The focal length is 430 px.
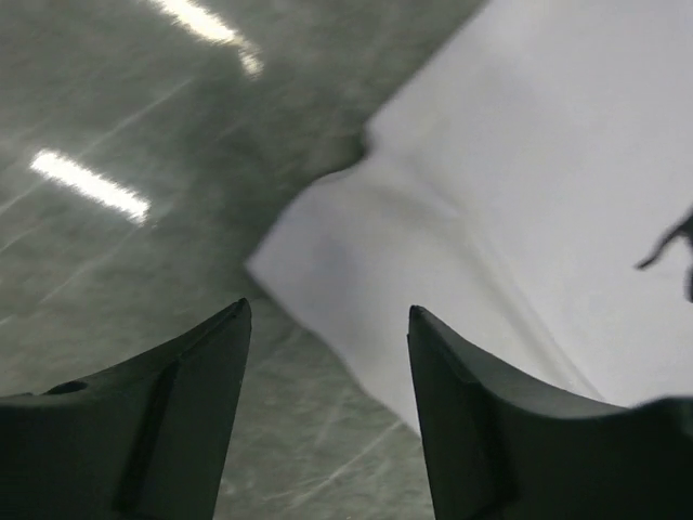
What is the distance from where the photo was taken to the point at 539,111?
221mm

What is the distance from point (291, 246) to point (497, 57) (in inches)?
5.32

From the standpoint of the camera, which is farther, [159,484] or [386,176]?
[386,176]

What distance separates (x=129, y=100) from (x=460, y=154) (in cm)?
15.3

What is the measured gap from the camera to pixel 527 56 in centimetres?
20.7

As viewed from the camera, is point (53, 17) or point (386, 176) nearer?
point (53, 17)

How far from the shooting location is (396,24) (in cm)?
18.4

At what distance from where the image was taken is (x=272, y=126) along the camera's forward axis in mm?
185

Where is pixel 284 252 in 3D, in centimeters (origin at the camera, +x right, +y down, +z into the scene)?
(-3.0, -0.5, 20.9)

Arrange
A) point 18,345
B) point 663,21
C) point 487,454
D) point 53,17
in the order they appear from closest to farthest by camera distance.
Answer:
point 487,454
point 53,17
point 18,345
point 663,21

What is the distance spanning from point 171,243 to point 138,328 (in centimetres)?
4.7

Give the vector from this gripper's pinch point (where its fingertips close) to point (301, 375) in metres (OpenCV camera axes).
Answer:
(-0.019, 0.046, 0.092)

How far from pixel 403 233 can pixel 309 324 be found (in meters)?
0.070

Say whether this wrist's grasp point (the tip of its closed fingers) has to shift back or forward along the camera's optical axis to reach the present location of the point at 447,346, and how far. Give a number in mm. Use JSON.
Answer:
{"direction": "back", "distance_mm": 46}

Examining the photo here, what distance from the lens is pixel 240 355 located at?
13.4 centimetres

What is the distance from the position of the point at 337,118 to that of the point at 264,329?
0.368 ft

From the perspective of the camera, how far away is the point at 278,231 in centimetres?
20.5

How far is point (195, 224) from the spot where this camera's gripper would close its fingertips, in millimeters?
83

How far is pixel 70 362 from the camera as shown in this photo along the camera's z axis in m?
0.199

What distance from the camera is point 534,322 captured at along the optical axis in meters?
0.280

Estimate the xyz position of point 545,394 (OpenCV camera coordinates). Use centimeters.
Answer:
(3.6, 2.4, 7.5)

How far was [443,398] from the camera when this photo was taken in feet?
0.313

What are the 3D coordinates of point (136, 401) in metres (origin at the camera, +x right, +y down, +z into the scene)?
(-0.035, 0.023, 0.070)

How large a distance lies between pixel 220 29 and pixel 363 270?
5.03 inches

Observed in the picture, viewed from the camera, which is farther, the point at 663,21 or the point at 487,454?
the point at 663,21

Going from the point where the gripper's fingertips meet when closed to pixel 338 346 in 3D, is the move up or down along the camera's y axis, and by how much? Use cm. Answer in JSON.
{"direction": "down", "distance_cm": 3.0}

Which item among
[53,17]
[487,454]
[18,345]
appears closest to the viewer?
[487,454]
